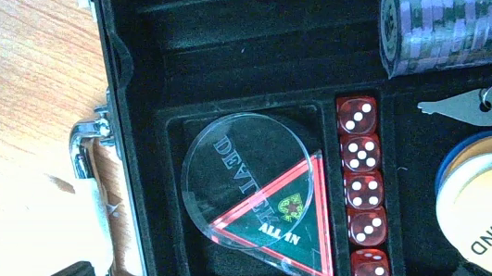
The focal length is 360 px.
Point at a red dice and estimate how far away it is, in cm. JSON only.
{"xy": [372, 272], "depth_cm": 16.1}
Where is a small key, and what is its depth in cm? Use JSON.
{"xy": [466, 106], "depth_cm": 16.0}
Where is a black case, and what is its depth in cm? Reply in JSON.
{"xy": [220, 23], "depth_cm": 16.3}
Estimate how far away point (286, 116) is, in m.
0.170
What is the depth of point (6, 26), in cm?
18.8
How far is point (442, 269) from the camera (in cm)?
17.2
